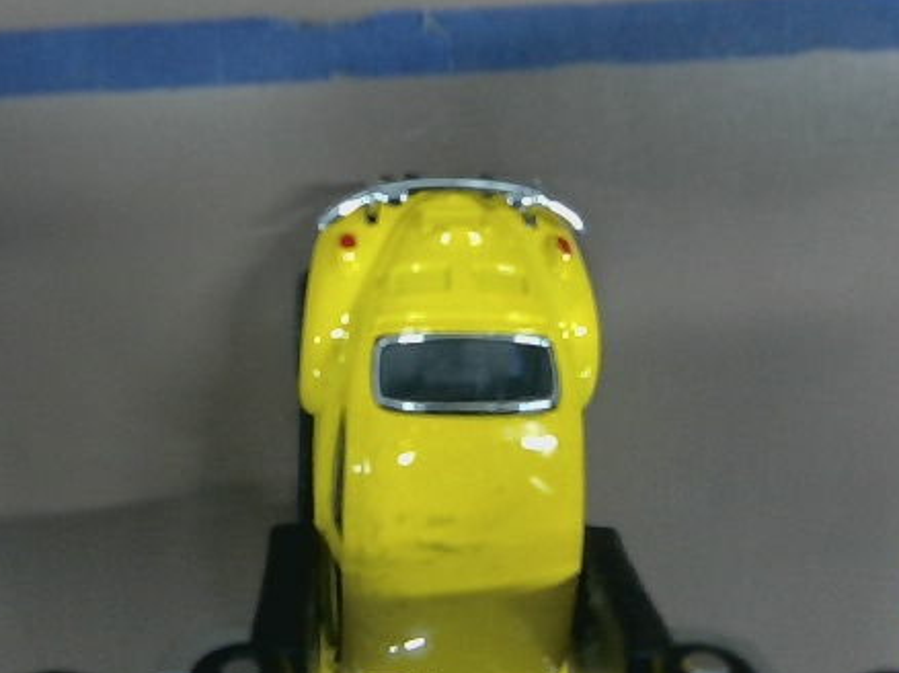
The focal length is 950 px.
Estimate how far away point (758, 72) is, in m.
0.165
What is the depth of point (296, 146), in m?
0.163
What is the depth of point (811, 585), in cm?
19.5
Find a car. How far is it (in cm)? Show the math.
Position in the image: (450, 312)
Endpoints: (310, 455), (583, 455)
Apparent size = 583 - 310 = 273 px
Real size ≈ 4.0 cm
Depth = focal length · real size / apparent size = 950 · 4.0 / 273 = 13.9 cm
